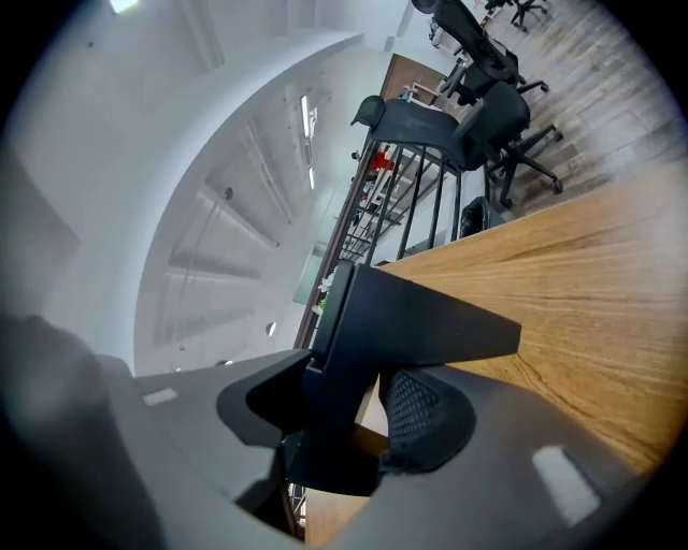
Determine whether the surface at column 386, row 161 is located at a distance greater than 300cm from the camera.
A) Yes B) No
B

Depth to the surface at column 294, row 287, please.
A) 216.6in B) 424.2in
A

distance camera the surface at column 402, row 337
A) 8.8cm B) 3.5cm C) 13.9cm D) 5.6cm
A

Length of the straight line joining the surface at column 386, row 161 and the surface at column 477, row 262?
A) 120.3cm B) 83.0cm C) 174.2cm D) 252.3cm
C

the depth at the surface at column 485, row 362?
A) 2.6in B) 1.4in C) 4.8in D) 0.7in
C

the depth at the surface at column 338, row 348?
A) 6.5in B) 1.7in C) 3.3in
C

